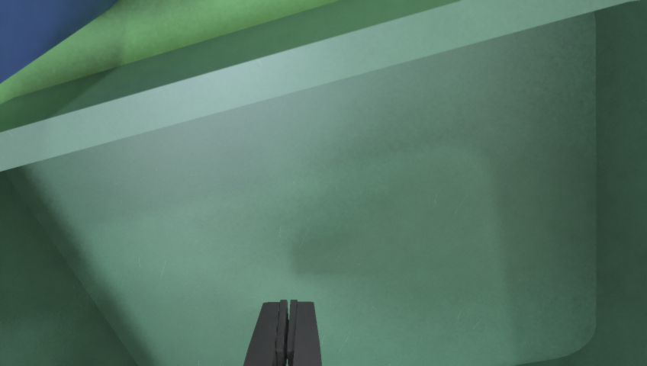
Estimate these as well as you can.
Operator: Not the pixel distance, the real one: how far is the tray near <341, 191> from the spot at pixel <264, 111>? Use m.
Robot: approx 0.034 m
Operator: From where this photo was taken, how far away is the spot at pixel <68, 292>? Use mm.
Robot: The depth is 155 mm.
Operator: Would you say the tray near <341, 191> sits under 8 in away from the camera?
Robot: Yes.
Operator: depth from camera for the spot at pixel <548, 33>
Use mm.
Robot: Roughly 117 mm.
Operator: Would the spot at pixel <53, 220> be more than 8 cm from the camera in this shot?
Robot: Yes.
